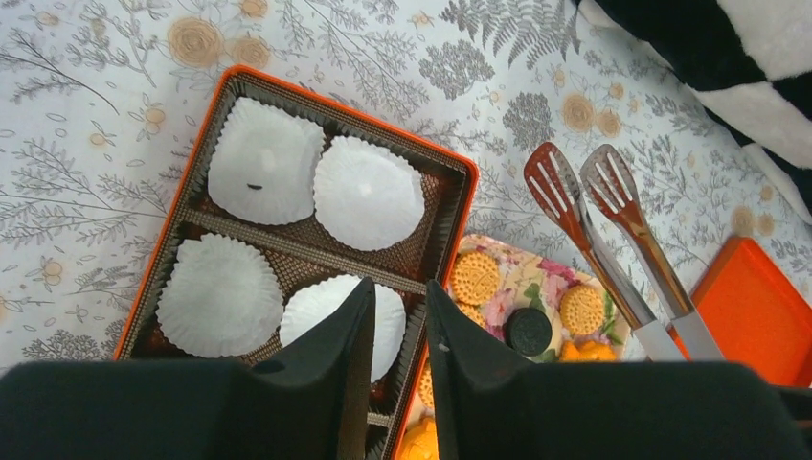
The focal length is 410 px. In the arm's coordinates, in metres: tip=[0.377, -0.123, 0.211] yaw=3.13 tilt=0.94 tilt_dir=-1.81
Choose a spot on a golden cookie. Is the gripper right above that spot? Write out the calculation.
Golden cookie: at (475, 277)
Going straight down, the gripper lands at: (338, 266)
Error right in the picture ~ 0.126 m
Error up in the picture ~ -0.012 m
Picture right, in the arm's axes = (cos(yaw), sin(yaw)) = (cos(3.13), sin(3.13)) = (-1.000, 0.012)
Picture up, in the arm's axes = (-sin(yaw), cos(yaw)) = (-0.012, -1.000)
Move = error right * picture right + error up * picture up = 0.126 * (-1.000, 0.012) + (-0.012) * (-0.012, -1.000) = (-0.126, 0.014) m
Target = tip + move = (0.377, -0.123) + (-0.126, 0.014) = (0.251, -0.109) m
Length of the move = sqrt((-0.126)**2 + 0.014**2) = 0.127 m
Lined up (within 0.02 m)? 0.127 >= 0.02, so no
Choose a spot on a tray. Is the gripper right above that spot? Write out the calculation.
Tray: at (407, 263)
Going straight down, the gripper lands at: (338, 266)
Error right in the picture ~ 0.065 m
Error up in the picture ~ 0.001 m
Picture right, in the arm's axes = (cos(yaw), sin(yaw)) = (cos(3.13), sin(3.13)) = (-1.000, 0.012)
Picture up, in the arm's axes = (-sin(yaw), cos(yaw)) = (-0.012, -1.000)
Move = error right * picture right + error up * picture up = 0.065 * (-1.000, 0.012) + 0.001 * (-0.012, -1.000) = (-0.065, 0.000) m
Target = tip + move = (0.377, -0.123) + (-0.065, 0.000) = (0.312, -0.123) m
Length of the move = sqrt((-0.065)**2 + 0.000**2) = 0.065 m
Lined up (within 0.02 m)? 0.065 >= 0.02, so no
